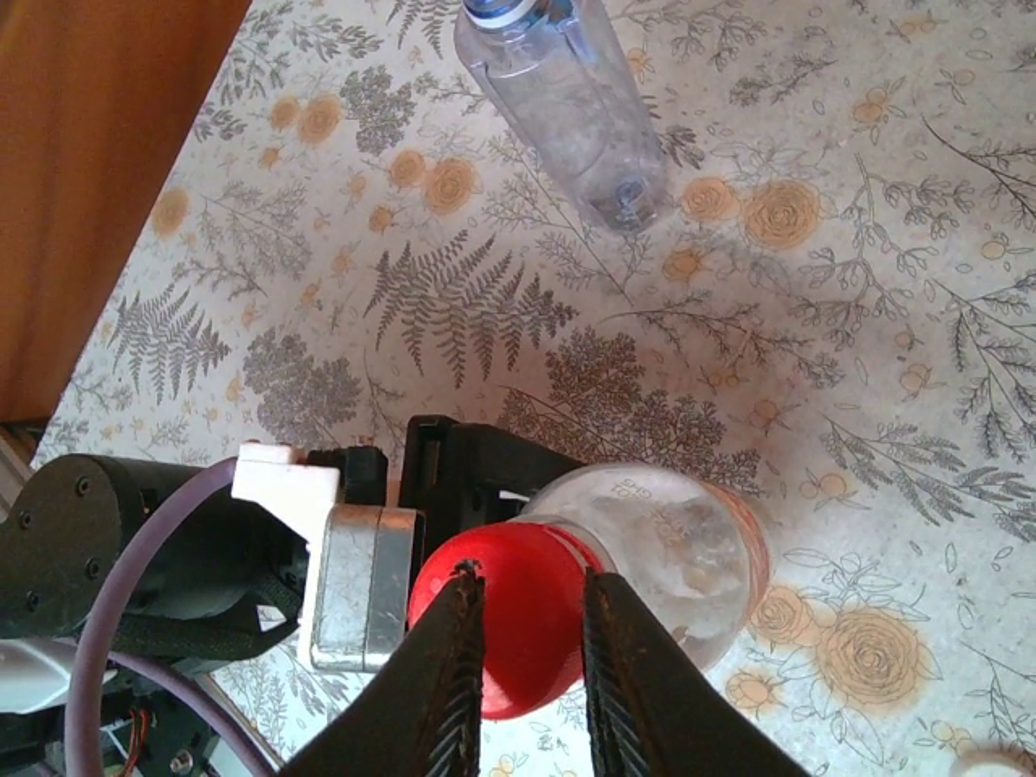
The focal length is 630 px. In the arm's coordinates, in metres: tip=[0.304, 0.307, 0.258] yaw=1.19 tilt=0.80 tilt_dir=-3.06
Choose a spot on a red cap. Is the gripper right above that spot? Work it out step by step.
Red cap: pixel (513, 641)
Where the gripper would land: (544, 602)
Gap right in the picture: about -0.005 m
Gap up in the picture: about -0.006 m
Picture right, in the arm's axes = (cos(yaw), sin(yaw)) = (cos(1.19), sin(1.19)) = (0.372, 0.928)
Picture up, in the arm's axes = (-sin(yaw), cos(yaw)) = (-0.928, 0.372)
Move = gap right * picture right + gap up * picture up = -0.005 * (0.372, 0.928) + (-0.006) * (-0.928, 0.372) = (0.004, -0.007) m
Target = tip + move = (0.304, 0.307) + (0.004, -0.007) = (0.308, 0.300) m
Length of the move = sqrt(0.004^2 + (-0.007)^2) = 0.008 m
Lined up (within 0.02 m)? 0.008 < 0.02, so yes
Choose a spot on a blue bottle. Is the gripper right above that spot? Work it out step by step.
Blue bottle: pixel (565, 97)
Where the gripper would land: (544, 602)
Gap right in the picture: about -0.033 m (measured in the arm's xy plane; from this camera angle, the point appears right of the landing spot)
Gap up in the picture: about 0.180 m
Picture right, in the arm's axes = (cos(yaw), sin(yaw)) = (cos(1.19), sin(1.19)) = (0.372, 0.928)
Picture up, in the arm's axes = (-sin(yaw), cos(yaw)) = (-0.928, 0.372)
Move = gap right * picture right + gap up * picture up = -0.033 * (0.372, 0.928) + 0.180 * (-0.928, 0.372) = (-0.179, 0.036) m
Target = tip + move = (0.304, 0.307) + (-0.179, 0.036) = (0.125, 0.343) m
Length of the move = sqrt((-0.179)^2 + 0.036^2) = 0.183 m
Lined up (within 0.02 m)? 0.183 >= 0.02, so no
